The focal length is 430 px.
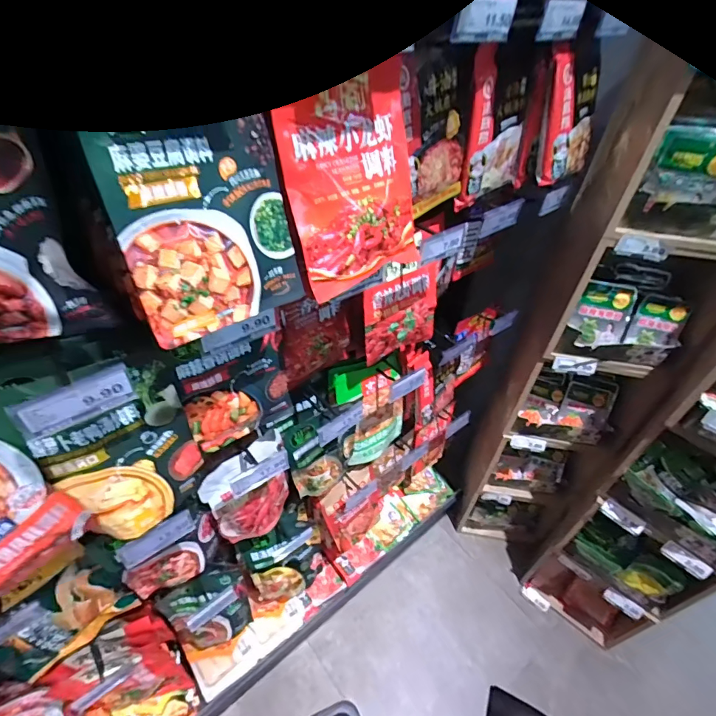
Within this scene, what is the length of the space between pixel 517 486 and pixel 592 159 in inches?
36.46

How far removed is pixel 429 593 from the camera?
1385 millimetres

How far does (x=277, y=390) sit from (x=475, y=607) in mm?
1128

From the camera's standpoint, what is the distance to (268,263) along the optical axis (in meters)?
0.45

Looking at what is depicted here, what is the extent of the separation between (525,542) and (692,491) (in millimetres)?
672

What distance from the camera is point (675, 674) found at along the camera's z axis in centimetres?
115.9

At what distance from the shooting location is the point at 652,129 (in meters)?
0.67

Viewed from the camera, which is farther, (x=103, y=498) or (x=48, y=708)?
(x=48, y=708)

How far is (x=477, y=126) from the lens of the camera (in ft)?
2.08

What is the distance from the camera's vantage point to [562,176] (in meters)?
0.76

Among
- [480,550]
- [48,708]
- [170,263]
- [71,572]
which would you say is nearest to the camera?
[170,263]

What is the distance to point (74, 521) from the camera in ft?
1.73

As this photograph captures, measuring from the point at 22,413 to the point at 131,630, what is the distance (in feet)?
2.31

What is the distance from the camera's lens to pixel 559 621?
130.5 centimetres

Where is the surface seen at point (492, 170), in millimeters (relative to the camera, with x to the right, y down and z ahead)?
(222, -310, 706)

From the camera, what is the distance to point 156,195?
364 mm

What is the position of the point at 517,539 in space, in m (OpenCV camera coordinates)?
(0.541, 0.613, 1.449)

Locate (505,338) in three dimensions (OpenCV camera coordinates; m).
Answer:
(0.435, -0.058, 1.265)

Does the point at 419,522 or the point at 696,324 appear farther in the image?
the point at 419,522

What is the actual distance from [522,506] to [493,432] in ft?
1.05

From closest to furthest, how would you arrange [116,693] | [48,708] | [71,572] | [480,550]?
[71,572] → [48,708] → [116,693] → [480,550]

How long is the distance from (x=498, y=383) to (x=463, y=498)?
0.48m

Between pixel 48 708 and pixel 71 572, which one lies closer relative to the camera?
pixel 71 572
